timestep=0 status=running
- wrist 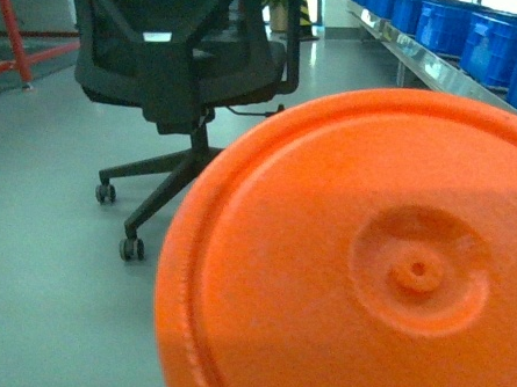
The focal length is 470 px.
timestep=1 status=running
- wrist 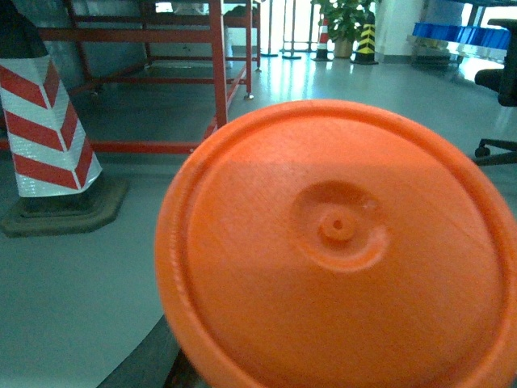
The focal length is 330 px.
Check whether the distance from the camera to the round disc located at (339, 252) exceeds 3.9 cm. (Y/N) Y.
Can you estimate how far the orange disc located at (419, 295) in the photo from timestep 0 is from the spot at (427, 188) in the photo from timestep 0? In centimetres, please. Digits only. 1.6
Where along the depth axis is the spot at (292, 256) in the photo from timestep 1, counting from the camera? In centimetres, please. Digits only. 6.8
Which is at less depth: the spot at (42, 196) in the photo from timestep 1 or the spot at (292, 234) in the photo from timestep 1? spot at (292, 234) in the photo from timestep 1
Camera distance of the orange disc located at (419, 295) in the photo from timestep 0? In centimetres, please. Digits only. 6.4
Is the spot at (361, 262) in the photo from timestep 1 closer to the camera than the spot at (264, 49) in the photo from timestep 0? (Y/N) Y.
